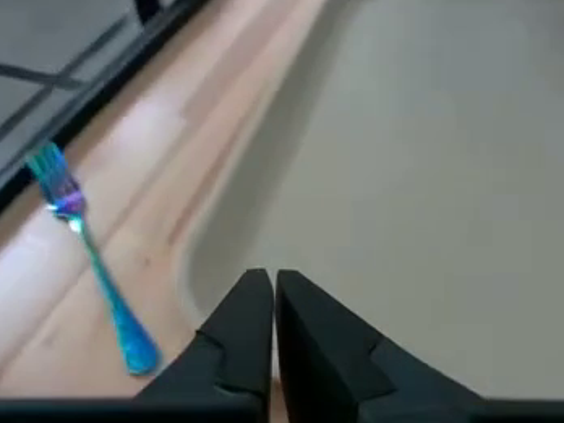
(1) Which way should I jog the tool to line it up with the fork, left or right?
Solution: Aligning the TCP with the fork requires a shift to the left.
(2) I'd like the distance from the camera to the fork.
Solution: The depth of the fork is 15.5 inches.
